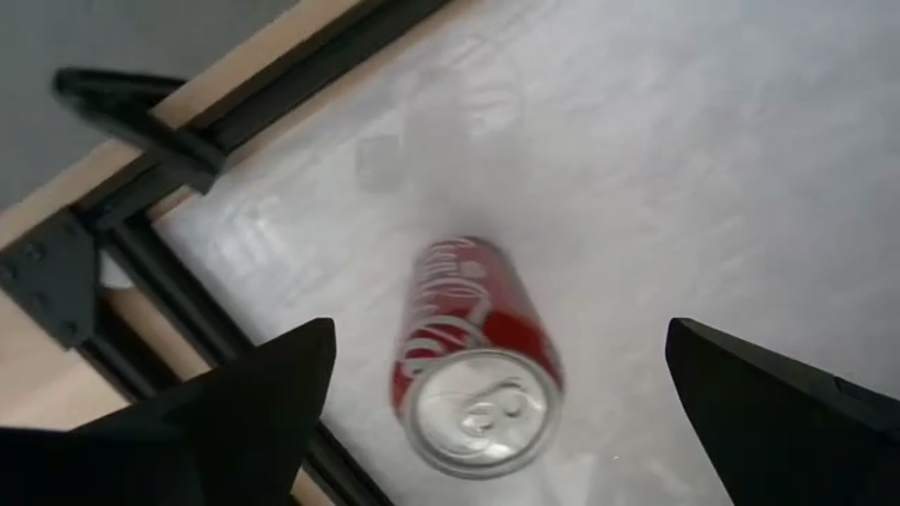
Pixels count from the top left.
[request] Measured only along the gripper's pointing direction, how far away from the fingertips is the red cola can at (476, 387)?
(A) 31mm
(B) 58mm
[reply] A
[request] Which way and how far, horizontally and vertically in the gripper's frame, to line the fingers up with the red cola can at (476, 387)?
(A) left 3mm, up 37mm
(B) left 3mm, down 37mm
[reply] B
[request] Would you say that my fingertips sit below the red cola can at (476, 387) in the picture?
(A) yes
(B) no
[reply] B
